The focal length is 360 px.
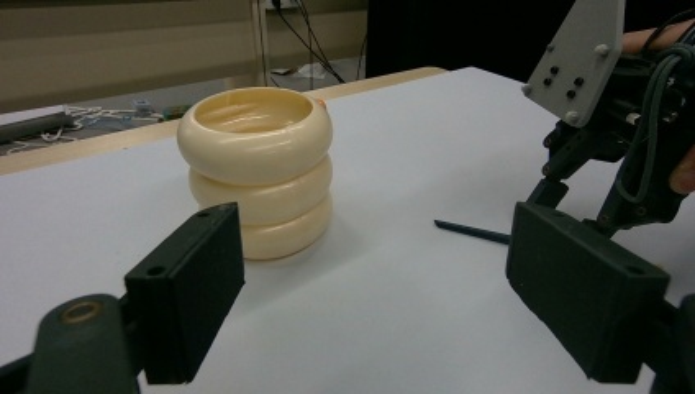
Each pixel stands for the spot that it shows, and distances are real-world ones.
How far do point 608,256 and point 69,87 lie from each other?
170.9cm

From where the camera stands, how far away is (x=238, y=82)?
5.767 feet

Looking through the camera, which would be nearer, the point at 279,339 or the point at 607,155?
the point at 279,339

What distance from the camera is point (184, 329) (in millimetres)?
70

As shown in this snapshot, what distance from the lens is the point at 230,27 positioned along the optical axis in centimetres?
149.7

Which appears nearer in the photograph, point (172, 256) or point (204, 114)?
point (172, 256)

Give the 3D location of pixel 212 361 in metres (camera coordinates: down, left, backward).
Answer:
(0.091, 0.075, -0.196)

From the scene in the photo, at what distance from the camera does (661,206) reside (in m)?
0.205

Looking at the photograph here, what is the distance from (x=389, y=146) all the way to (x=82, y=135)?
2.017m

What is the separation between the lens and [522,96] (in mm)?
564

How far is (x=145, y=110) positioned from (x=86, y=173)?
202.7cm

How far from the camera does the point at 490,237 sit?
0.287 meters

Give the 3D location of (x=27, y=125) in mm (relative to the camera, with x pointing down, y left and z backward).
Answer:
(-363, 1622, -1787)

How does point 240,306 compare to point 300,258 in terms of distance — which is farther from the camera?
point 300,258

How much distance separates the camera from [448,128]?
17.88 inches

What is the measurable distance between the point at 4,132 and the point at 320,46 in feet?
5.277

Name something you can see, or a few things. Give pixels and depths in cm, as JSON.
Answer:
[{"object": "cream ringed holder", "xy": [258, 164], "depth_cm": 20.9}]

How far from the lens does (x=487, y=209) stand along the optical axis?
321mm
